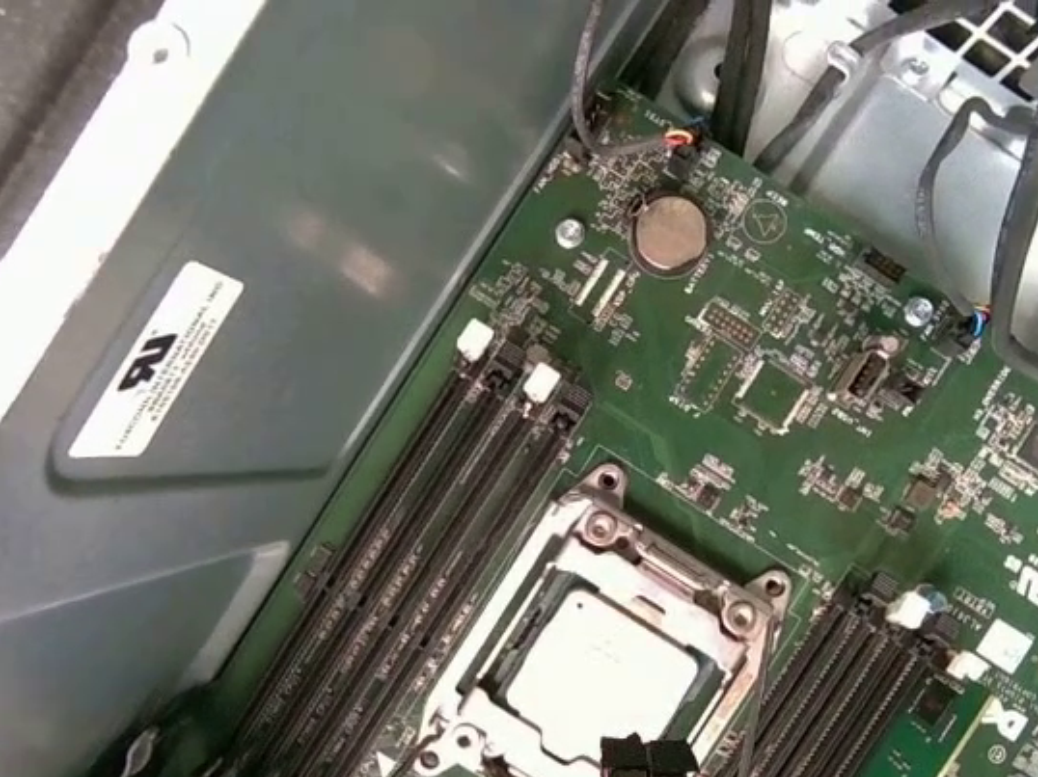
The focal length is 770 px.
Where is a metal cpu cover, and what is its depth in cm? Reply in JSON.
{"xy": [606, 635], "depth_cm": 20.9}
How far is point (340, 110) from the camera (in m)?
0.110
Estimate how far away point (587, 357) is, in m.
0.215
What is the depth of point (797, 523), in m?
0.217
